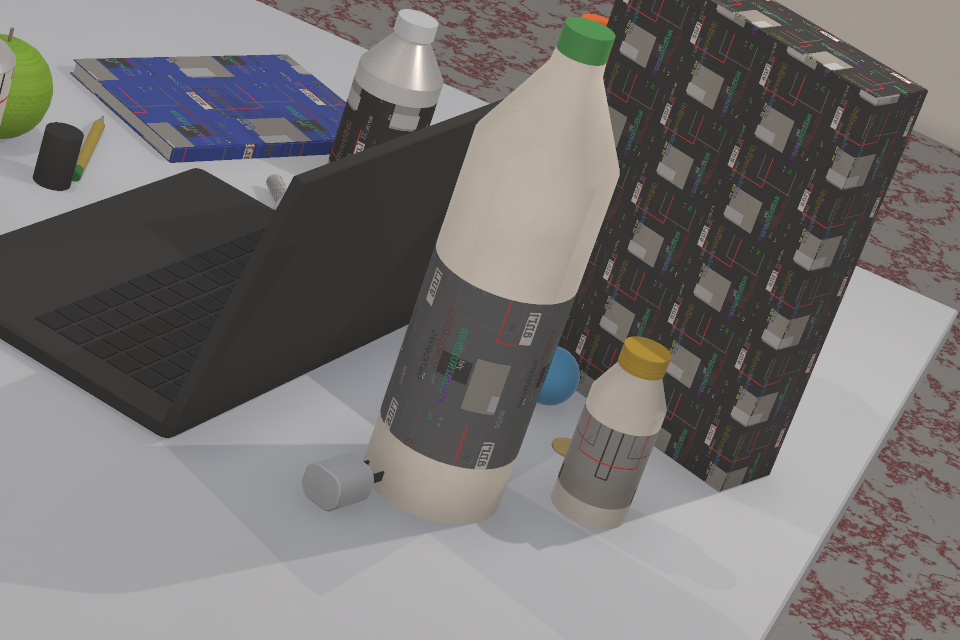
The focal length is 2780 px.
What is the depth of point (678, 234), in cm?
179.8
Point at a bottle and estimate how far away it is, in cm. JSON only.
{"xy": [499, 288], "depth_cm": 159.6}
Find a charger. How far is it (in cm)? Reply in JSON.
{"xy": [339, 481], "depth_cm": 162.6}
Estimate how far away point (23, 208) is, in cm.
186.1
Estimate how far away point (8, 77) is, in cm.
179.0
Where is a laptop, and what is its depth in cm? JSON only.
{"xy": [185, 253], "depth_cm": 184.9}
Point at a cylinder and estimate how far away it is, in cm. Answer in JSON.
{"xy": [58, 156], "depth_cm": 188.7}
